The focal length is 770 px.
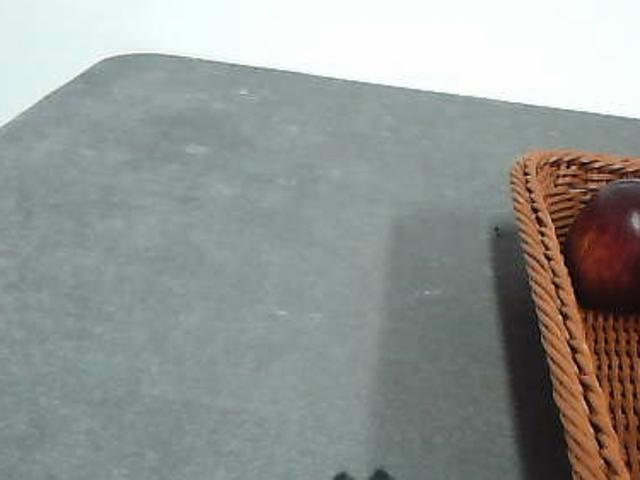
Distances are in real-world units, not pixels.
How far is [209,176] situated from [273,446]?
0.841ft

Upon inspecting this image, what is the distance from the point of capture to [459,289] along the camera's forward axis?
16.01 inches

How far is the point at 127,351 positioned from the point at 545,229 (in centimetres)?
19.1

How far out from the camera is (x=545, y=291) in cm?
29.4

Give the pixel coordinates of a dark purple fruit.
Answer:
(634, 240)

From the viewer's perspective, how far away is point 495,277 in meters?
0.421

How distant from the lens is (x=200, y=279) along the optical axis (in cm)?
39.6

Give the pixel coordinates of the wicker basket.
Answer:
[623,460]

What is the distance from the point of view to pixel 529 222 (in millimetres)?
348

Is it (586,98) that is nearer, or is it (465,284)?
(465,284)

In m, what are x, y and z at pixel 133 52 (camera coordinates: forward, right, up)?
(0.736, -0.168, 0.169)

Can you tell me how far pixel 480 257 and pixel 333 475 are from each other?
0.200 metres

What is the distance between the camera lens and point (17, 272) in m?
0.388

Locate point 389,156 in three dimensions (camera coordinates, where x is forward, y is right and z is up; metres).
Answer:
(0.570, 0.051, 0.061)

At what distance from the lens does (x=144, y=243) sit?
425 mm

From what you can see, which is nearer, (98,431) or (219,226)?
(98,431)

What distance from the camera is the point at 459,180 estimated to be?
1.775ft

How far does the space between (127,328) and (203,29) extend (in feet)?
1.423

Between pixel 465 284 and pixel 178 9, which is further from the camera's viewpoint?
pixel 178 9
